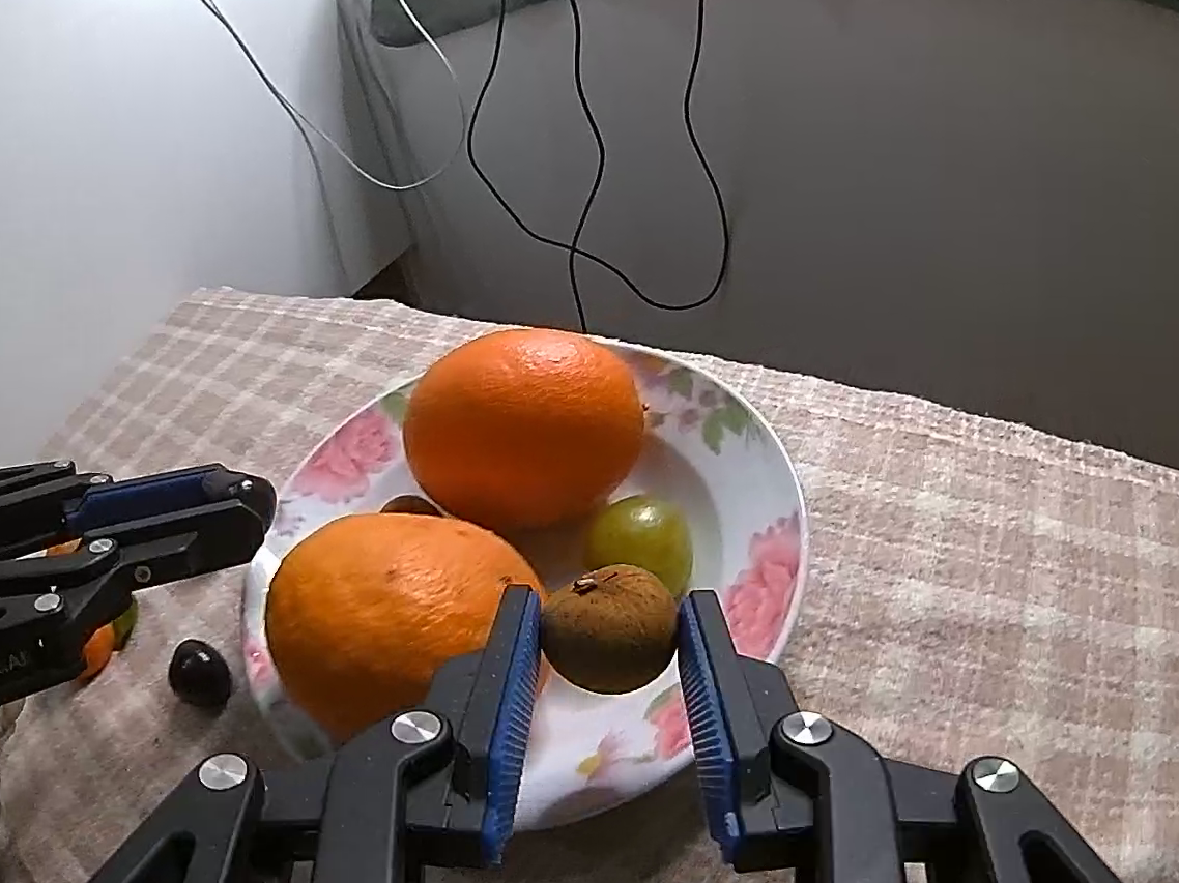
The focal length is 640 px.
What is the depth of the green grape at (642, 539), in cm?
17.9
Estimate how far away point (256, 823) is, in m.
0.061
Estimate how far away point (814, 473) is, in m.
0.224
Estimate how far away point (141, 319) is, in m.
0.437
